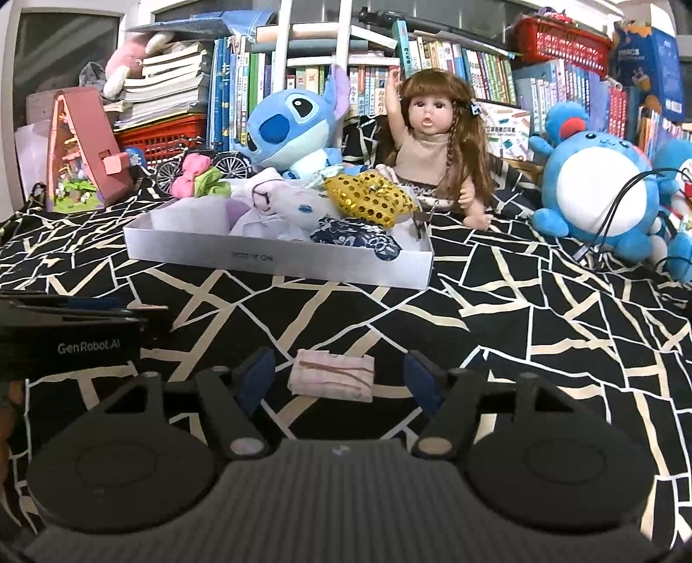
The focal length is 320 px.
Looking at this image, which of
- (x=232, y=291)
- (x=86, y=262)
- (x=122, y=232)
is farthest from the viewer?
(x=122, y=232)

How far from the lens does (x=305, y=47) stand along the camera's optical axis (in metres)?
0.48

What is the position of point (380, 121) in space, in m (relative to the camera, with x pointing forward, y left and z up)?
(0.501, -0.066, 0.266)

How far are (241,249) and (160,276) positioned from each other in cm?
8.6

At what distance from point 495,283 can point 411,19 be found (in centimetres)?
54.2

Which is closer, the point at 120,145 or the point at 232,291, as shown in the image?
the point at 232,291

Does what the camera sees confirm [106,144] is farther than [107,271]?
Yes

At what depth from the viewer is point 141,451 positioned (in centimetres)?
5.1

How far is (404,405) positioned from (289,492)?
12.7 cm

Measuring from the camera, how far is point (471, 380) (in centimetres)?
9.0

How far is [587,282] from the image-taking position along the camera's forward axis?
288 mm

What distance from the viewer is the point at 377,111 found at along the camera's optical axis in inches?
20.95

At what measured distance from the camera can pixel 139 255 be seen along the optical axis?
0.29 metres

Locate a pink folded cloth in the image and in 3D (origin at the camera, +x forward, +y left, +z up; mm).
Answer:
(331, 380), at (166, 5, -55)

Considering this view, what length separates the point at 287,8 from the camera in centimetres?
42.7

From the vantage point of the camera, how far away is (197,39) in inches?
18.19

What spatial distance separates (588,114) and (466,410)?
0.71 meters

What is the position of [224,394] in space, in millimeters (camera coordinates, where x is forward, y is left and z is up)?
(83, 33, -33)
